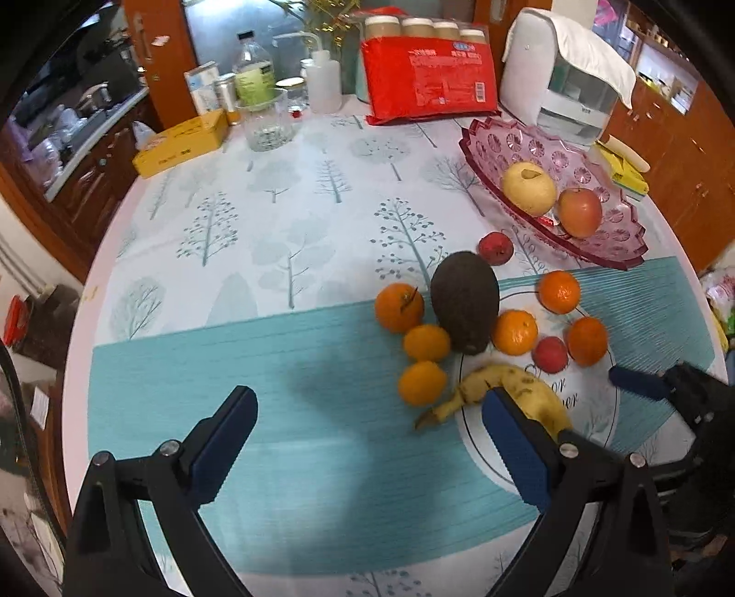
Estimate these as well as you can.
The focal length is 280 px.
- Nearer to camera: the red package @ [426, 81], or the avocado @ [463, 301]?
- the avocado
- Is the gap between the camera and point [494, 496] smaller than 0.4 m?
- yes
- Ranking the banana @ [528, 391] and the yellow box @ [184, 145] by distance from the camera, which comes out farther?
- the yellow box
